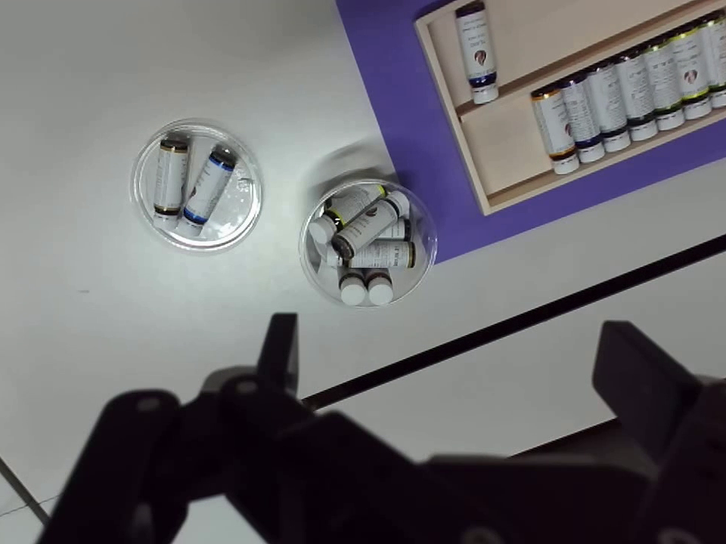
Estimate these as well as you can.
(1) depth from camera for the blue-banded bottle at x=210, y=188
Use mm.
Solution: 493 mm from the camera.
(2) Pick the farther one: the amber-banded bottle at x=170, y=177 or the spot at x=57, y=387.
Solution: That's the spot at x=57, y=387.
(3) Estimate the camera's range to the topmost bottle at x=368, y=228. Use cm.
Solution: The camera is 46.6 cm from the topmost bottle at x=368, y=228.
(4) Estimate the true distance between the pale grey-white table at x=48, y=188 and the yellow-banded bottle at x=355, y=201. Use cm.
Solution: They're about 28.8 cm apart.
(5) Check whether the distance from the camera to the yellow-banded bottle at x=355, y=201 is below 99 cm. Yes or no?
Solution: yes
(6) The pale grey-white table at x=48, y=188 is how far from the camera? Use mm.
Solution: About 507 mm from the camera.
